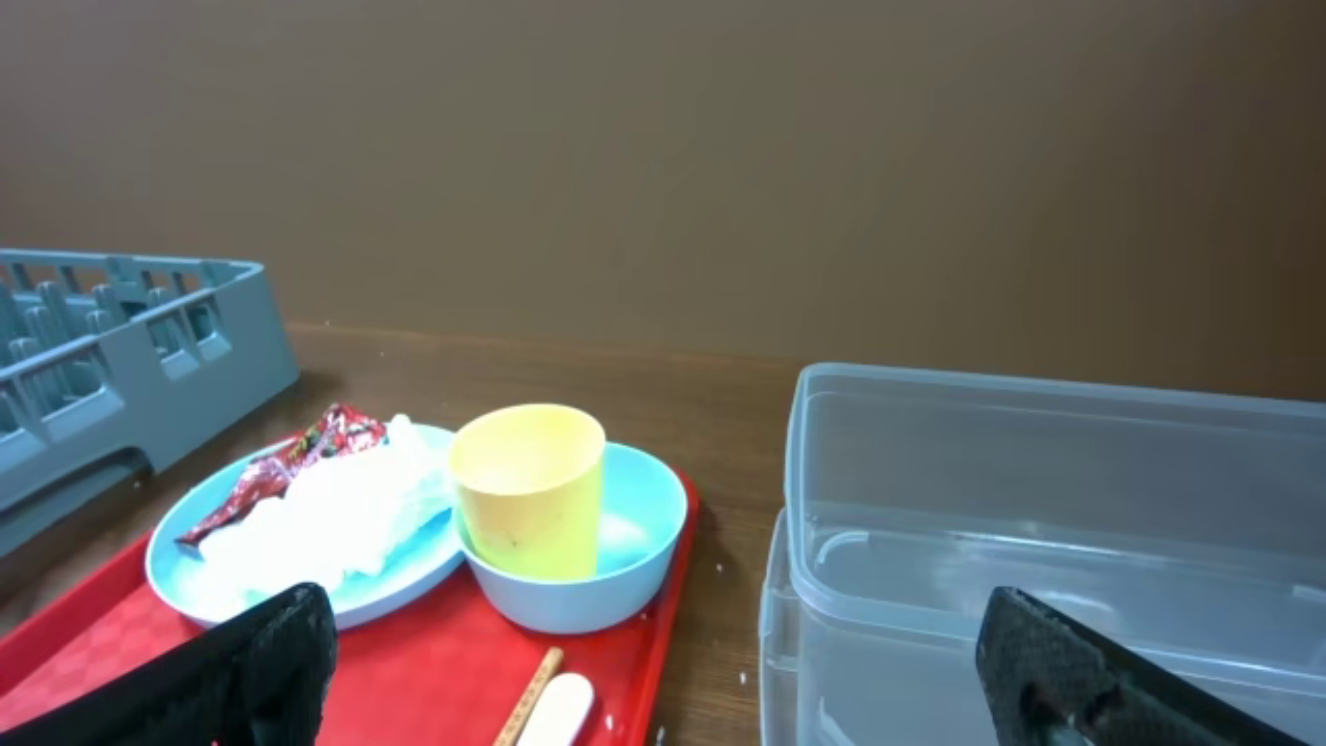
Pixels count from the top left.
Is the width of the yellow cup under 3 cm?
nope
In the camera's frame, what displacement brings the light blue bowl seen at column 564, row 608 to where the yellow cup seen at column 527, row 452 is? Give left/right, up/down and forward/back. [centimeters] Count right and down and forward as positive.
(-2.4, -6.7, +3.6)
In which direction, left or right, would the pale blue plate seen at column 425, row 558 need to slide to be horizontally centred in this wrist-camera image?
right
